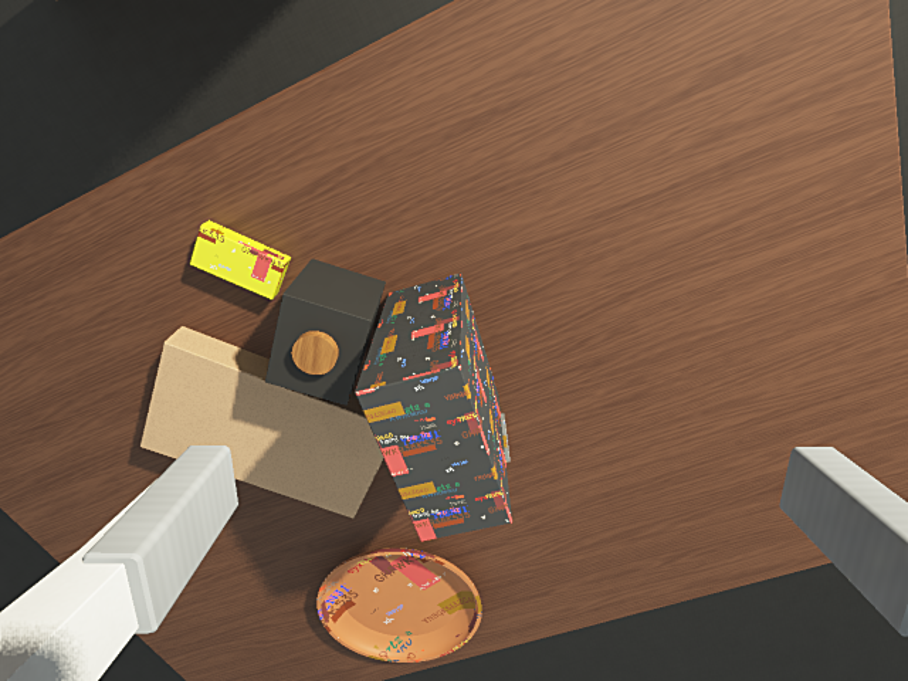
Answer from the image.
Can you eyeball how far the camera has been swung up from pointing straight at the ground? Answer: 26 degrees.
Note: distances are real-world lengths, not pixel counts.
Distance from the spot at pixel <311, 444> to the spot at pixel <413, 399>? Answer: 20 cm.
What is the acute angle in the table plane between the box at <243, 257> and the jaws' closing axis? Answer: 26 degrees.
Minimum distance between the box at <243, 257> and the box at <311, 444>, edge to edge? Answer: 6 cm.
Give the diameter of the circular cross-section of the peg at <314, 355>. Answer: 3 cm.
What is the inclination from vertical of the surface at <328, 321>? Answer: 90 degrees.
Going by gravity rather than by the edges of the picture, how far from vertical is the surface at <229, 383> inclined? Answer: 90 degrees.
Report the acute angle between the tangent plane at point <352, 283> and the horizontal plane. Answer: 90 degrees.
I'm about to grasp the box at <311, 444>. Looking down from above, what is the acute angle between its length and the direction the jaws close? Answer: 24 degrees.
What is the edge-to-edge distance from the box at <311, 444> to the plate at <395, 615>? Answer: 6 cm.
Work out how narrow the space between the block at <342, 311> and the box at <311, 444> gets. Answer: 3 cm.
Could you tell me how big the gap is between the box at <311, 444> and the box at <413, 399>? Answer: 3 cm.
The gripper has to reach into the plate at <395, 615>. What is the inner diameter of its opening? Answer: 17 cm.
